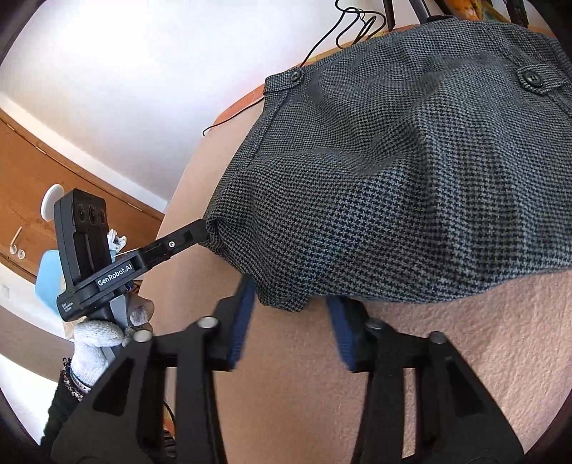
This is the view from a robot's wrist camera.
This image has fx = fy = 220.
estimated depth of pixel 312,290 (inches): 4.2
pixel 116,188 camera range (inches): 47.2
pixel 331,261 distance from viewpoint (inches): 3.9
3D dist pixel 116,188 to pixel 312,290 (inches): 65.3
pixel 331,261 distance from pixel 322,260 (inches): 0.2
